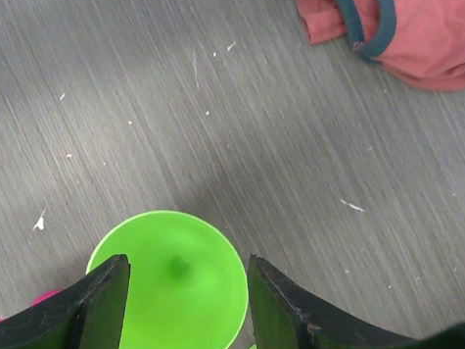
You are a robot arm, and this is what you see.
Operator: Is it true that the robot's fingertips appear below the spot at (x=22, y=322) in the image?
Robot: no
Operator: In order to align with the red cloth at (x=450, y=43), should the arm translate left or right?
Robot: right
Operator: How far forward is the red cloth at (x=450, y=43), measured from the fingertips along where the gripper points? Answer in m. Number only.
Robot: 0.246
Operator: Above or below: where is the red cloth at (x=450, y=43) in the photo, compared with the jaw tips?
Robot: above
